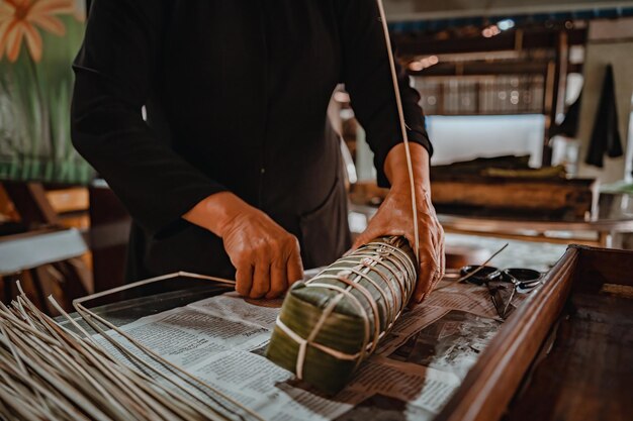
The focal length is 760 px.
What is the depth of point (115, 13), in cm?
118.2
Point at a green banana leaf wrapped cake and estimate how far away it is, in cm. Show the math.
Pixel: (343, 313)
Endpoints: (288, 370), (408, 242)
Size in pixels = √((408 - 288)² + (370 - 242)²) = 175 px
True size ≈ 19.1 cm
Distance = focal length · true size / size in pixels = 760 · 19.1 / 175 = 82.9 cm
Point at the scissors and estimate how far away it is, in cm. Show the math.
Pixel: (503, 284)
Endpoints: (460, 274), (534, 288)
Size in pixels = √((534 - 460)² + (288 - 274)²) = 75 px
True size ≈ 10.9 cm
Distance = focal length · true size / size in pixels = 760 · 10.9 / 75 = 110.5 cm
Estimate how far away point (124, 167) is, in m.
1.164
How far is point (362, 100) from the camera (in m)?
1.369
